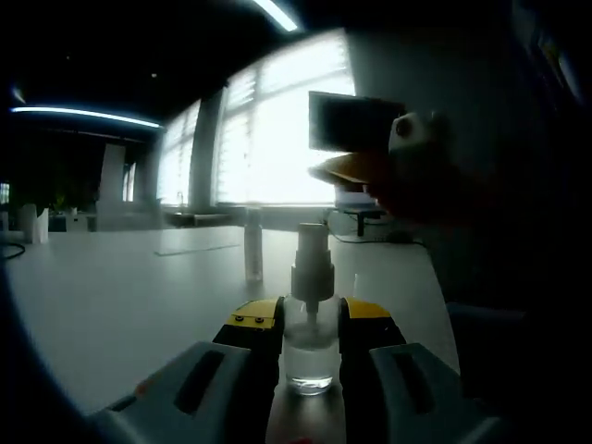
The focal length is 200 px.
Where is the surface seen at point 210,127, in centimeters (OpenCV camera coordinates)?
(-125.3, -120.3, 234.8)

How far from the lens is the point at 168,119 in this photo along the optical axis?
314.0 centimetres

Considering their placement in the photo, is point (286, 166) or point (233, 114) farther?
point (233, 114)

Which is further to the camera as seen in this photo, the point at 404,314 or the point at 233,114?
the point at 233,114

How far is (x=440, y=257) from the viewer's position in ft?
3.148

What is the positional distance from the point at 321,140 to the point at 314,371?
1.008 meters

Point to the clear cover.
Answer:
[252,246]

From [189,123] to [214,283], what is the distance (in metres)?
3.473

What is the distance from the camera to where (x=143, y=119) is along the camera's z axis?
2628 mm

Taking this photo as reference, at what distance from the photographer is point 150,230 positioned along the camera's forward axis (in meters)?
0.880

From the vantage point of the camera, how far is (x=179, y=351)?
10.8cm

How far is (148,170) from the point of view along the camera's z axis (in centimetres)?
350.0

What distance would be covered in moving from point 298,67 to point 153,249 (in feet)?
6.633

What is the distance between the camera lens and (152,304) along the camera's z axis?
17.1 centimetres

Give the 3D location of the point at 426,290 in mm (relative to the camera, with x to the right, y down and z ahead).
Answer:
(188, 115, 233)

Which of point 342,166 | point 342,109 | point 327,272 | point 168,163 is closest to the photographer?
point 327,272

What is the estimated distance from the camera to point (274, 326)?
7.8 centimetres

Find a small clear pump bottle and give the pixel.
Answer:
[311,347]

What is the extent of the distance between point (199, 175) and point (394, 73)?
8.304ft

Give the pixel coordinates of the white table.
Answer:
[139,295]
